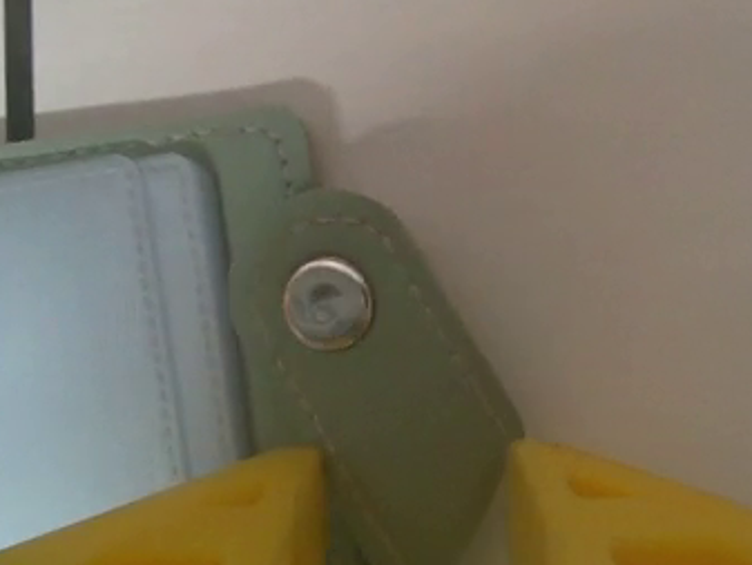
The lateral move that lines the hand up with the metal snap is one centimetre left.
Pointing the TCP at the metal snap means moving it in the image up.
